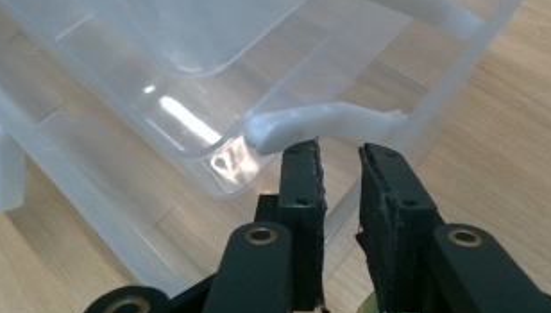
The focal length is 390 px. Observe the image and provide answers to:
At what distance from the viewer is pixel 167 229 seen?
224 millimetres

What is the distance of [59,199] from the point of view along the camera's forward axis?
24.2 cm

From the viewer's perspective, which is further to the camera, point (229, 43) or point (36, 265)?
point (229, 43)

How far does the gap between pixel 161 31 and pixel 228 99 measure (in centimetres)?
8.8

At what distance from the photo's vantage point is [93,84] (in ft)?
0.928

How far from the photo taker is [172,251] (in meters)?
0.218

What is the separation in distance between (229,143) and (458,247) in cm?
18.8

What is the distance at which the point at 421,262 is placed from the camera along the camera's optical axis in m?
0.075

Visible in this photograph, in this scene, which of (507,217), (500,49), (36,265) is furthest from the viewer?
(500,49)

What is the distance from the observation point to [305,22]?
11.27 inches

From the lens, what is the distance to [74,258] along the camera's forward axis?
22.2cm

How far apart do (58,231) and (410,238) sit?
219 mm

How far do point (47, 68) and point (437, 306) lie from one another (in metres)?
0.317

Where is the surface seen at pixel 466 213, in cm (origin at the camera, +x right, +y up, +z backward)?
(10.4, -3.1, -20.4)

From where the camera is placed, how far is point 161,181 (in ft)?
0.786

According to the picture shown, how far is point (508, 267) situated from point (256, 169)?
0.589 ft

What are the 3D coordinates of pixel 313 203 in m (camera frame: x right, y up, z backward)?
(0.008, -0.009, -0.079)

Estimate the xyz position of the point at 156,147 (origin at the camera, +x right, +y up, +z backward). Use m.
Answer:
(-0.074, 0.006, -0.251)

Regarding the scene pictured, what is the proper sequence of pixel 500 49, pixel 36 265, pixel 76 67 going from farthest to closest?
pixel 76 67, pixel 500 49, pixel 36 265

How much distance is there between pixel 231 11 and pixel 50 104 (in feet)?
0.476

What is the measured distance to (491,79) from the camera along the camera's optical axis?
0.802 feet
